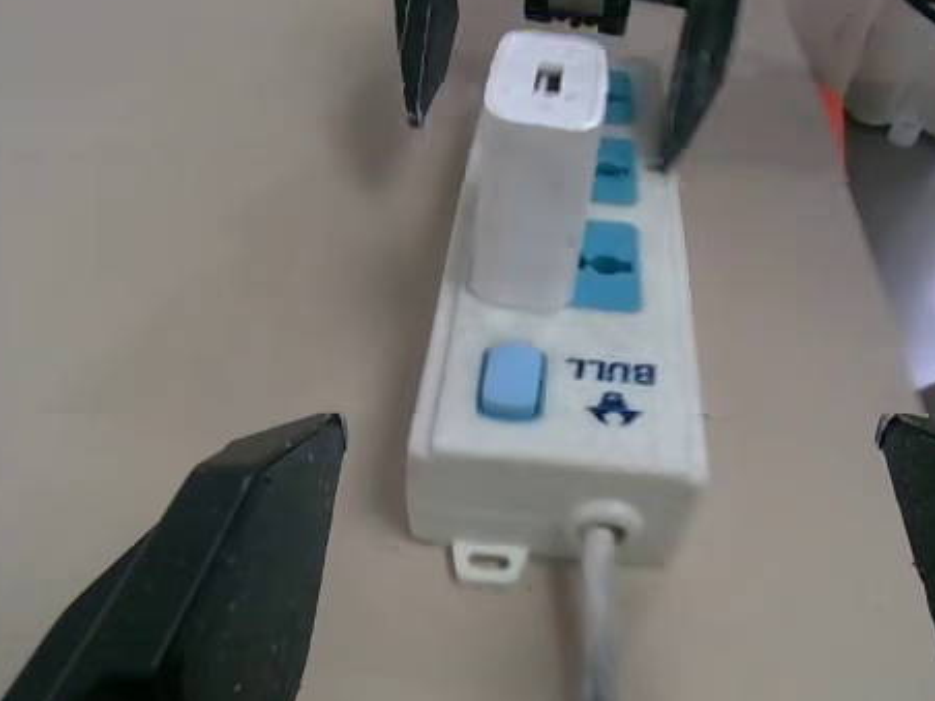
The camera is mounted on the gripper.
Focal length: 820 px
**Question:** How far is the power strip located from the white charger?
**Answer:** 4.4cm

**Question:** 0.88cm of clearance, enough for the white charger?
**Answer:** nope

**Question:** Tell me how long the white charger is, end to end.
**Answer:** 5.5cm

